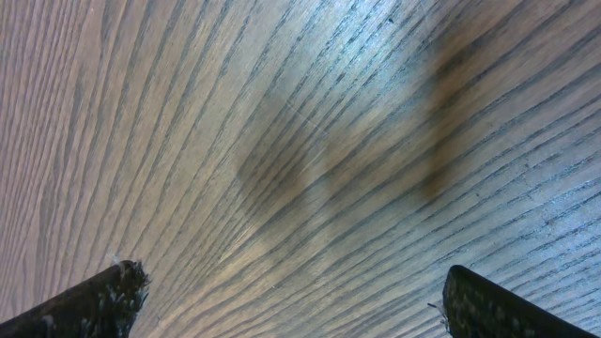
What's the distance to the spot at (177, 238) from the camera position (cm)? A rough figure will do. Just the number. 18
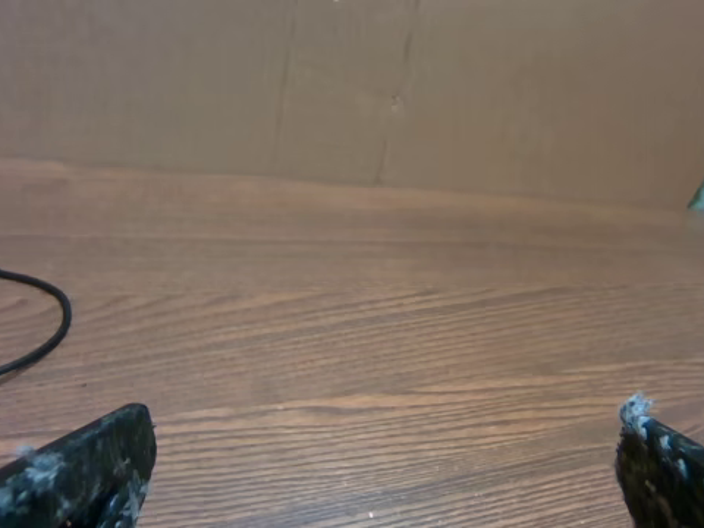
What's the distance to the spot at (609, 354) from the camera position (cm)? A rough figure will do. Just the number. 42
